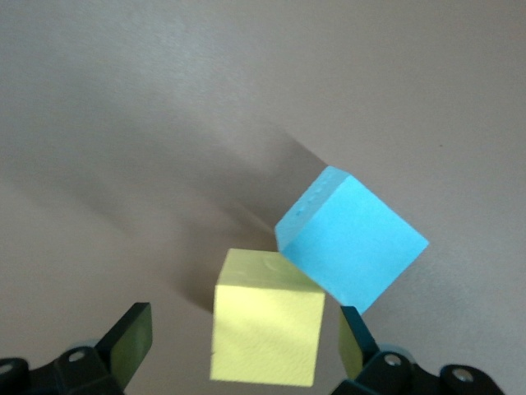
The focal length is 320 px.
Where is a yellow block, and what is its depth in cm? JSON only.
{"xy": [267, 304], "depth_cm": 17.7}
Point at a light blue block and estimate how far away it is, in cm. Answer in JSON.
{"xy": [340, 234], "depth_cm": 17.2}
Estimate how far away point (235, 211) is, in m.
0.233
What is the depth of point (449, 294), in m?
0.248
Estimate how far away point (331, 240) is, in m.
0.173
